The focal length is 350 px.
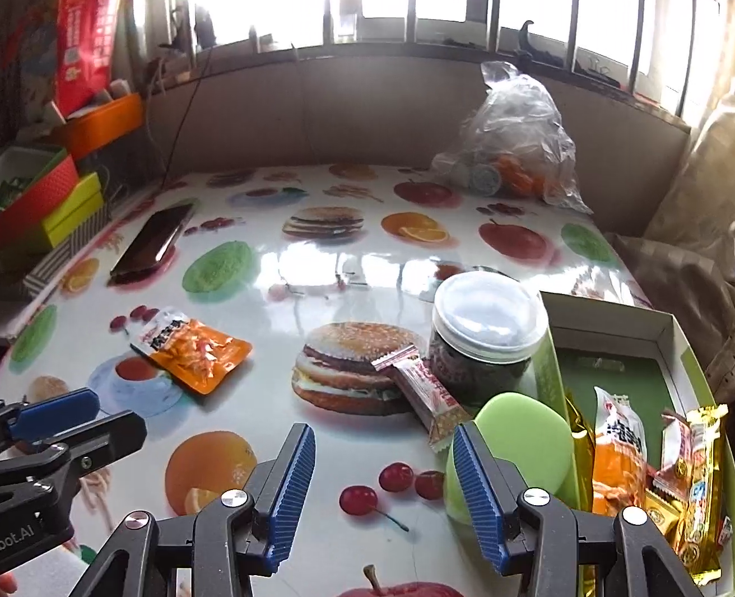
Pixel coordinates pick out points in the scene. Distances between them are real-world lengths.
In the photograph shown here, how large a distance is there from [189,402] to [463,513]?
19.0cm

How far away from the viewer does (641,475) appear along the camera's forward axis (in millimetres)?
130

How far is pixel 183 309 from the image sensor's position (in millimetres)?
288

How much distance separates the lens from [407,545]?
0.14 m

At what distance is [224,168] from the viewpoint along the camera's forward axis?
60.4 centimetres

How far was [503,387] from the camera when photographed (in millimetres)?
197

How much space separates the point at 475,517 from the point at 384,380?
0.491 feet

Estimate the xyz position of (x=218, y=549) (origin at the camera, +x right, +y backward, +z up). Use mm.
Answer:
(-32, -53, -51)

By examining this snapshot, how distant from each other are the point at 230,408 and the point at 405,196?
1.174 feet

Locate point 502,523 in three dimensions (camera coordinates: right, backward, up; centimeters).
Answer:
(3.1, -6.2, -5.1)

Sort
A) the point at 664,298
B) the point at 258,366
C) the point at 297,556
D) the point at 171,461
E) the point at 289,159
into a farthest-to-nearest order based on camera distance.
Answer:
the point at 289,159, the point at 664,298, the point at 258,366, the point at 171,461, the point at 297,556

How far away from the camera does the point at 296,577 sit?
130 millimetres

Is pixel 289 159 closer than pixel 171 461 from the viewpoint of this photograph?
No

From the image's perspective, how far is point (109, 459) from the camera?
9.9 centimetres

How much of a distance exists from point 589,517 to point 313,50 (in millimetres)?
672

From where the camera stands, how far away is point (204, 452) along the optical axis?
0.18 metres

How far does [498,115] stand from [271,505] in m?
0.49

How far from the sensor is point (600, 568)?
0.05 metres

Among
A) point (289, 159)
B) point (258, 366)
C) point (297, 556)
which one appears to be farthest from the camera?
point (289, 159)

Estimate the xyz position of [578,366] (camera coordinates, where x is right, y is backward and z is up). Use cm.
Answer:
(16.1, -22.4, -4.8)

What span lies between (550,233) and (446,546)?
1.246 ft

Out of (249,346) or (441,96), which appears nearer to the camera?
(249,346)

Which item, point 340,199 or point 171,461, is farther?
point 340,199
